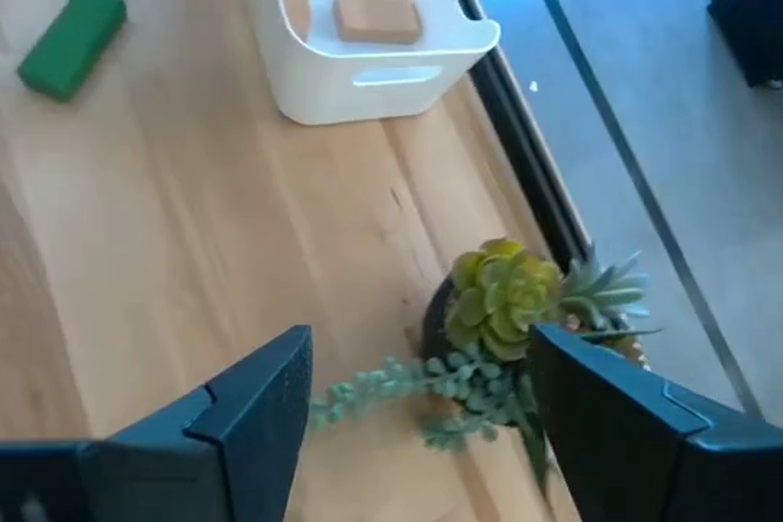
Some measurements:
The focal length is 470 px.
<question>Going by the picture from the wrist, should the gripper shift up or shift down to point at the tan cube at <386, 23>?
A) down
B) up</question>
<answer>B) up</answer>
<question>wrist camera: gripper needs up or down to point at the green block at <57, 65>?
A) up
B) down</question>
<answer>A) up</answer>
<question>Say the move that gets the fingers lined up with the white bin at <340, 80>.
A) 1.4 in to the left and 2.3 in down
B) 1.4 in to the right and 2.3 in up
C) 1.4 in to the left and 2.3 in up
D) 1.4 in to the right and 2.3 in down</question>
<answer>C) 1.4 in to the left and 2.3 in up</answer>
<question>How far does the TCP still need to travel forward to reach the level of the tan cube at <386, 23>?
A) 25.1 in
B) 11.8 in</question>
<answer>B) 11.8 in</answer>
<question>Is the potted plant at <505, 292> less than 3 in from where the fingers end?
A) Yes
B) No</question>
<answer>B) No</answer>
